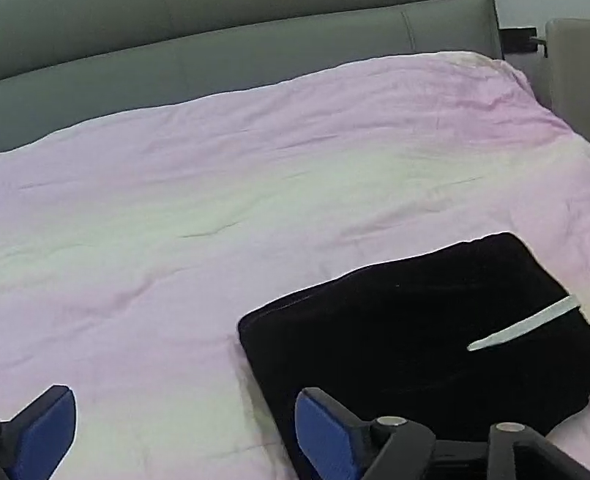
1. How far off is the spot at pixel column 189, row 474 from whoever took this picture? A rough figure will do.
44 cm
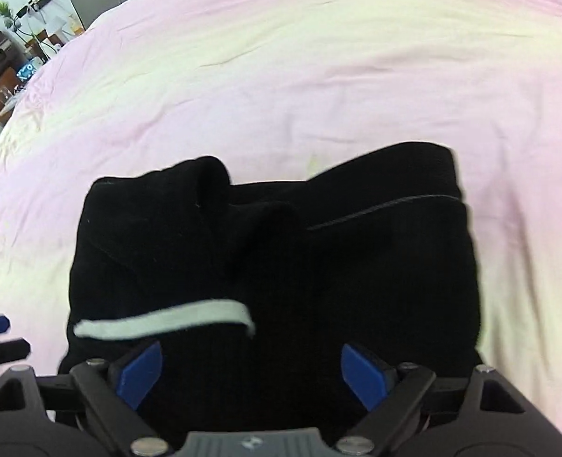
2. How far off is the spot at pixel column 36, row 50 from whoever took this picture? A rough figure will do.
143 cm
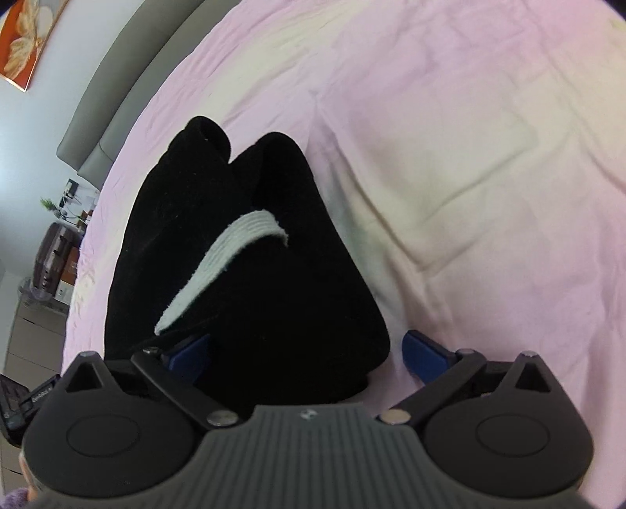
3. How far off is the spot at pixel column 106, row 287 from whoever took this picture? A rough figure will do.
52 cm
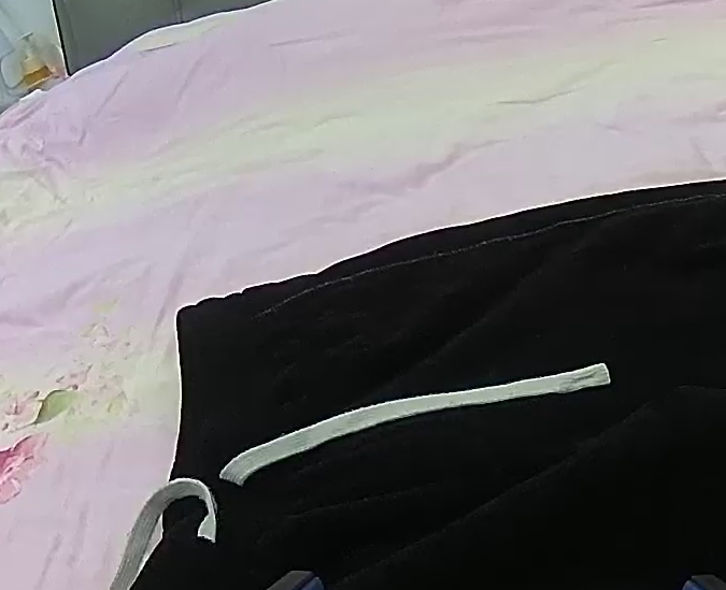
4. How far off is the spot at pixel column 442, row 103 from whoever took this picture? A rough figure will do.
91 cm
